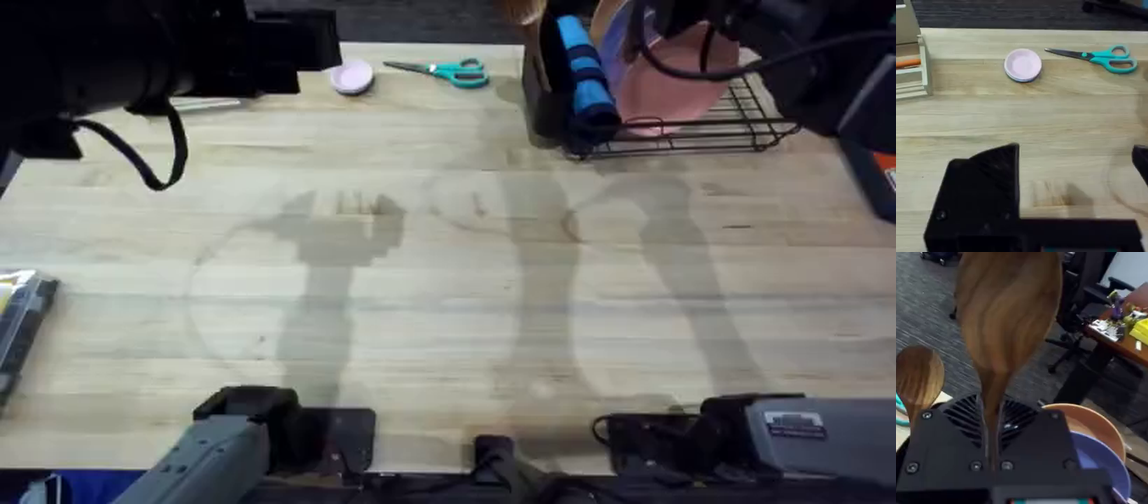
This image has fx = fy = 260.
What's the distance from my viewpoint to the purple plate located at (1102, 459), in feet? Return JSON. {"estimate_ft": 1.4}
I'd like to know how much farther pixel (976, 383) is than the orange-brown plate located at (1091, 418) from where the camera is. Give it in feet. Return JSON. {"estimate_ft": 4.8}
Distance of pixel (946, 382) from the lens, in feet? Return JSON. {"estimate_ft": 6.0}
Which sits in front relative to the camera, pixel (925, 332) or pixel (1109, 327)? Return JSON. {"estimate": "pixel (1109, 327)"}
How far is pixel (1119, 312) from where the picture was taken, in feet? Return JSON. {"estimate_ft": 4.5}
